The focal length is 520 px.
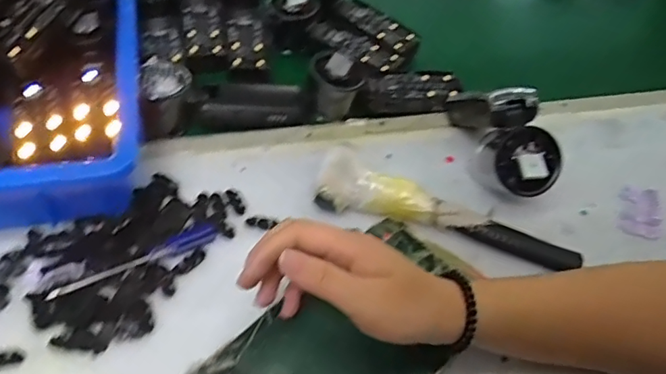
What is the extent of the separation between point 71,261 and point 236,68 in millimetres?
256

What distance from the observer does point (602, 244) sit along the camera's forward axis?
0.441 meters

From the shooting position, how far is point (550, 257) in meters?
0.428

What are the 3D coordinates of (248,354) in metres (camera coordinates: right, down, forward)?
(-0.056, 0.110, 0.340)

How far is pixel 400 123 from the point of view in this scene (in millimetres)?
532

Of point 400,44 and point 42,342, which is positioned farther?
point 400,44

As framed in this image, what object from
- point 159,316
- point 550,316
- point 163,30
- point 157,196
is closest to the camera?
point 550,316

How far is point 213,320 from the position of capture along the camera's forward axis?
0.380m

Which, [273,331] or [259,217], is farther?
[259,217]

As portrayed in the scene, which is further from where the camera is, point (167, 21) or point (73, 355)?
point (167, 21)

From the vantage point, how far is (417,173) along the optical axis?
0.492 m

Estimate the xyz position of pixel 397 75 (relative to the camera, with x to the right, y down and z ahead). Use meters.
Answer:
(0.067, -0.116, 0.541)

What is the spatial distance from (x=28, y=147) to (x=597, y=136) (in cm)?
53.1

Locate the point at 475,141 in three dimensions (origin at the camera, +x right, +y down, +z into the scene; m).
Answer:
(0.137, -0.044, 0.499)

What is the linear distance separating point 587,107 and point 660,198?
14.1 centimetres

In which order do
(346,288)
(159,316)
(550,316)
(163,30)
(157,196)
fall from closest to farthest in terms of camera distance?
(346,288) < (550,316) < (159,316) < (157,196) < (163,30)

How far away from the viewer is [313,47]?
59.9cm

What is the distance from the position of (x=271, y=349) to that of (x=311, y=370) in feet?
0.099

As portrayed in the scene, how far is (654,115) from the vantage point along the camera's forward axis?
562mm

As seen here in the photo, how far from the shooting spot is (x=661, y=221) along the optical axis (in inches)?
18.00

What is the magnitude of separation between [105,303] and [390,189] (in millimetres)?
236

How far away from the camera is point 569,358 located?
0.341 m

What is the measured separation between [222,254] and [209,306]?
45 mm
